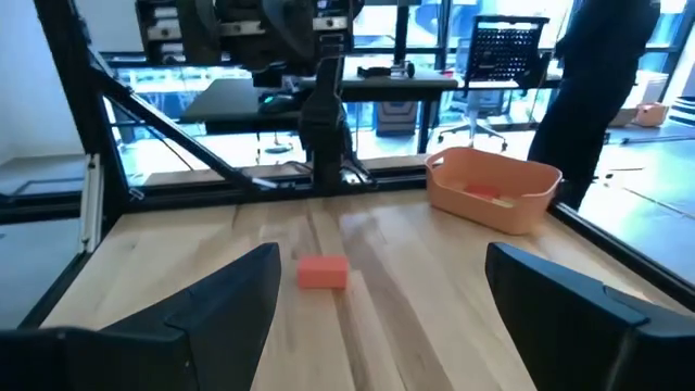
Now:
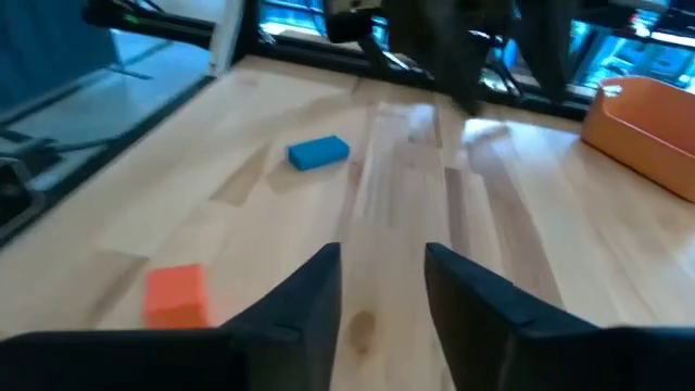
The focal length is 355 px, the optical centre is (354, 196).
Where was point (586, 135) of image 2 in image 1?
[433, 201]
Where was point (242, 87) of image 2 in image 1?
[122, 253]
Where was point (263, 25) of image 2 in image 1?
[127, 179]
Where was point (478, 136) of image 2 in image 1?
[351, 231]
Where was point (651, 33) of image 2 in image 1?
[467, 83]
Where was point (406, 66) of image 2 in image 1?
[274, 185]
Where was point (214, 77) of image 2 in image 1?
[89, 253]
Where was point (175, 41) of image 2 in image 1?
[34, 221]
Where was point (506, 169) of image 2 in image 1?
[378, 257]
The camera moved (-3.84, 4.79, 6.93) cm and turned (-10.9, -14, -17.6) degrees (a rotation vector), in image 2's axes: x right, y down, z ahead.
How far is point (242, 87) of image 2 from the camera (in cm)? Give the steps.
Match in image 1: (122, 253)
Lens distortion: small
Corrected for the turn = (122, 253) rotated by (10.9, 14, 17.6) degrees = (233, 131)
Disparity in y = 131 − 87 = 44 px
Pixels from centre = 131 − 196 = -65 px
Depth = (focal length × move down − pixels from centre × move ahead) ÷ disparity = (355 × 4.79 − (-65) × 6.93) ÷ 44 = (1700.45 − (-450.45)) ÷ 44 = 2150.9 ÷ 44 = 48.9 cm
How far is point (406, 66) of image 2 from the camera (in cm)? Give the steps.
Match in image 1: (274, 185)
Lens distortion: small
Corrected for the turn = (274, 185) rotated by (10.9, 14, 17.6) degrees = (377, 107)
Disparity in y = 107 − 66 = 41 px
Pixels from centre = 107 − 196 = -89 px
Depth = (focal length × move down − pixels from centre × move ahead) ÷ disparity = (355 × 4.79 − (-89) × 6.93) ÷ 41 = (1700.45 − (-616.77)) ÷ 41 = 2317.22 ÷ 41 = 56.5 cm
